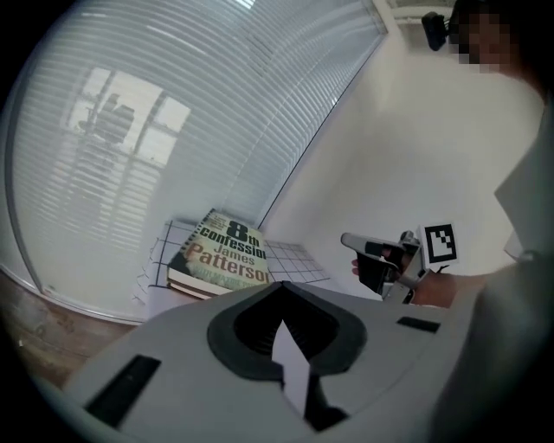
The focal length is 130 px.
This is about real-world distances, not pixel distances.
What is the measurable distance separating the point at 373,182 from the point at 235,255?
2.015ft

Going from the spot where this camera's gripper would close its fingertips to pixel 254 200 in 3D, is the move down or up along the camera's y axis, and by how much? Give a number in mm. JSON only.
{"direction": "up", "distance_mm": 126}

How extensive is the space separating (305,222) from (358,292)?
37.9cm

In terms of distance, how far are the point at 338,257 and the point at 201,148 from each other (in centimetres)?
63.5

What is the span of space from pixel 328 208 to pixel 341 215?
7.8 cm

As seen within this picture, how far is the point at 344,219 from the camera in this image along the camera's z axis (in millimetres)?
559

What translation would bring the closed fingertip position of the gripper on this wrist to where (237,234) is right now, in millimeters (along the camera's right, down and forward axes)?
(-108, -17, 208)

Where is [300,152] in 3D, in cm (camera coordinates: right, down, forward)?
(8.1, -23.8, 42.5)

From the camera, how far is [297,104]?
354mm

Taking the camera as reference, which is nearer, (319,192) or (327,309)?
(327,309)

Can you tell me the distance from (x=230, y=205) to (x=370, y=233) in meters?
0.548

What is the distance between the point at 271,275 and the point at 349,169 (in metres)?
0.613

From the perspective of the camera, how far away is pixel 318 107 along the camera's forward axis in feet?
1.257

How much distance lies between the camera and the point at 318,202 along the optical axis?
595mm

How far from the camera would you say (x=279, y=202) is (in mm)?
479

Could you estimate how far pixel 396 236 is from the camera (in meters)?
0.388

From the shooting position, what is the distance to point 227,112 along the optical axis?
0.914 feet

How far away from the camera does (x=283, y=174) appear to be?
452mm

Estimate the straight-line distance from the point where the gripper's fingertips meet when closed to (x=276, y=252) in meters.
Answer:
0.387

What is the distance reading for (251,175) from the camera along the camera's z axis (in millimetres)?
412

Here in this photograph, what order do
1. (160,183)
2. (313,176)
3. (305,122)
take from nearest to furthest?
1. (160,183)
2. (305,122)
3. (313,176)

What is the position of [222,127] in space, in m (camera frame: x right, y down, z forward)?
(-0.151, -0.252, 0.295)

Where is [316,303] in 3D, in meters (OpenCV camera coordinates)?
(0.023, 0.050, 0.068)

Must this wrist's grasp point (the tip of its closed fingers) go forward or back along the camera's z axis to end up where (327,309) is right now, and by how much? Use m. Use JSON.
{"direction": "back", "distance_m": 0.048}

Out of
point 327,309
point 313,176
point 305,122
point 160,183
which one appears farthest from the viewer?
point 313,176

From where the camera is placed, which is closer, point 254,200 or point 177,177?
point 177,177
